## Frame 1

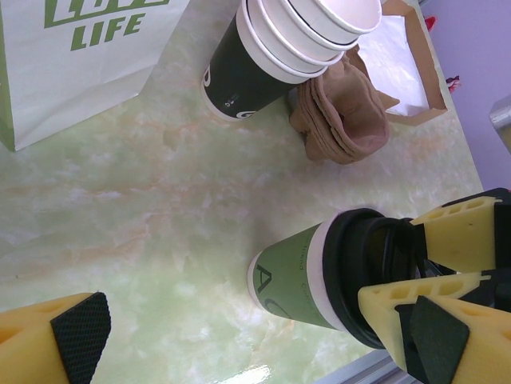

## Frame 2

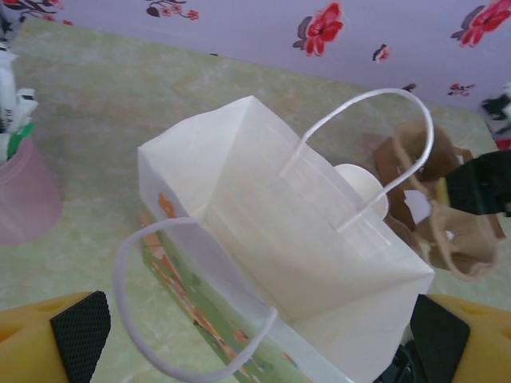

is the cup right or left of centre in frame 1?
Right

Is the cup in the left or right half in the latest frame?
Left

